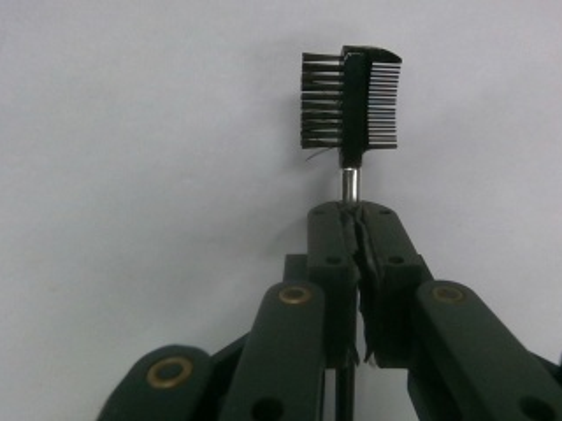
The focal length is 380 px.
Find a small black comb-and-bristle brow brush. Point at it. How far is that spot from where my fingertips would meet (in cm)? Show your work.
Where the fingertips would meet: pixel (345, 235), depth ≈ 11.4 cm
Small black comb-and-bristle brow brush: pixel (350, 79), depth ≈ 8.1 cm
Forward = object depth - fingertip depth = 8.1 - 11.4 = -3.3 cm
Right of the fingertips ≈ -0.2 cm
Down from the fingertips ≈ -3.5 cm
Distance = √(forward² + right² + down²) = √((-3.3)² + (-0.2)² + (-3.5)²) = 4.8 cm
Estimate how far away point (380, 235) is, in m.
0.082
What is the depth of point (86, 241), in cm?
10.6
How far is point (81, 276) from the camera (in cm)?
10.7
